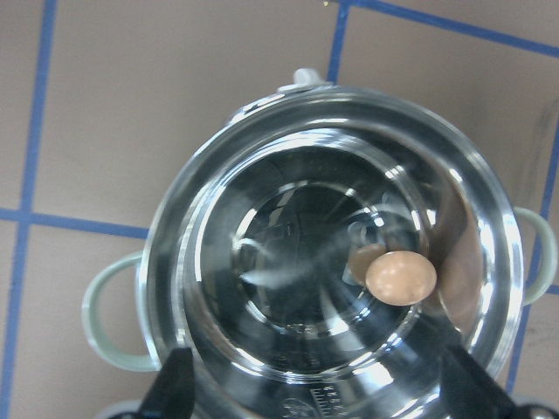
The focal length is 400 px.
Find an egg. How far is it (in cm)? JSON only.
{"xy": [400, 277], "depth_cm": 31.2}
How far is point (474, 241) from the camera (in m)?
0.266
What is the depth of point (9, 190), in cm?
32.3
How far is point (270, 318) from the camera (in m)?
0.336
